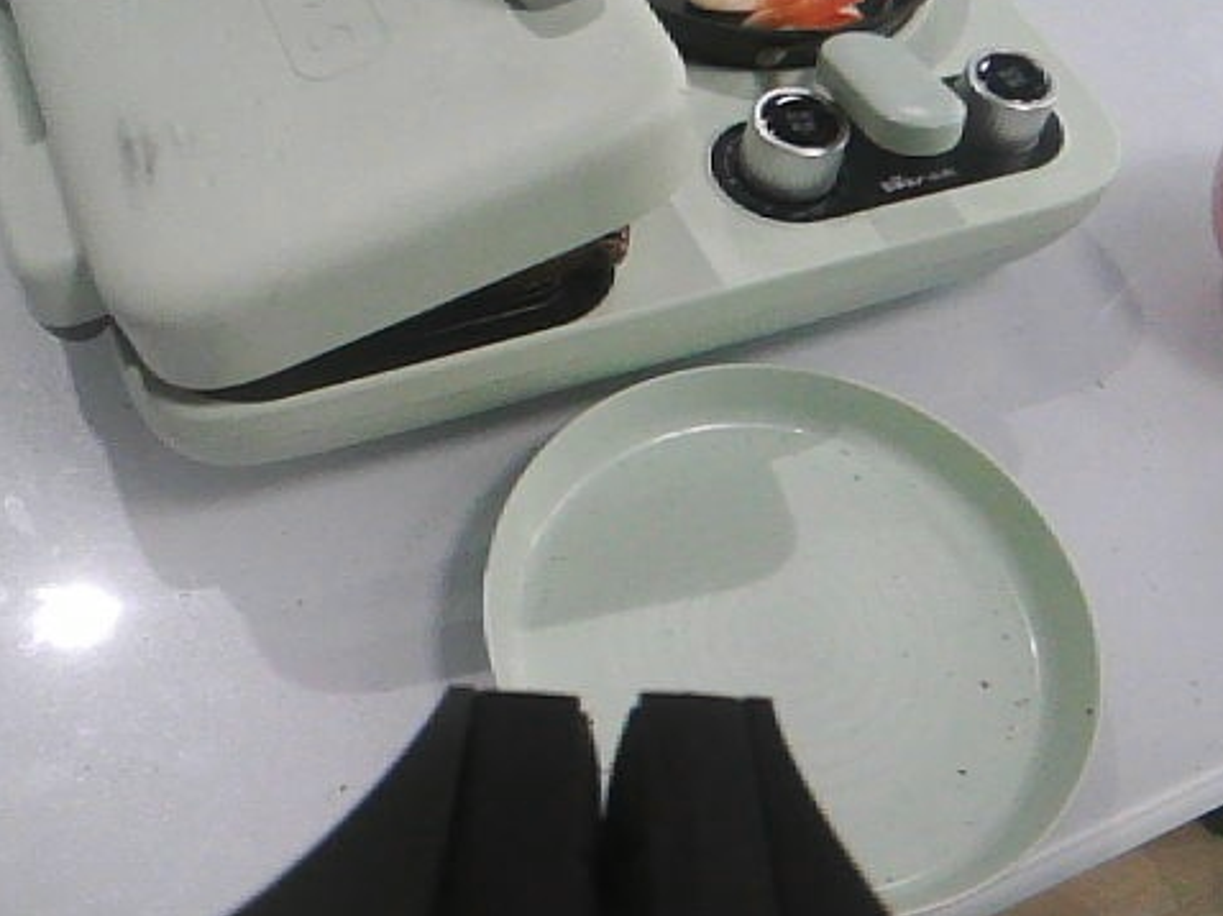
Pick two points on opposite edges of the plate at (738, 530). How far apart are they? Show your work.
Actual span ≈ 18.6 cm
Edges: (533, 461), (1086, 757)
Span in the image = √((1086 - 533)² + (757 - 461)²) = 627 px
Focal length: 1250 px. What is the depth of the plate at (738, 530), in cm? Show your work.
Depth = focal length × actual span / span in the image = 1250 × 18.6 / 627 = 37.1 cm
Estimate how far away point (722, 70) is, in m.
0.450
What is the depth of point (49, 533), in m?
0.386
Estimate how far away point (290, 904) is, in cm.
8.0
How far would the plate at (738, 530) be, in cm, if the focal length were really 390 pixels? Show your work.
Depth = focal length × actual span / span in the image = 390 × 18.6 / 627 = 11.6 cm
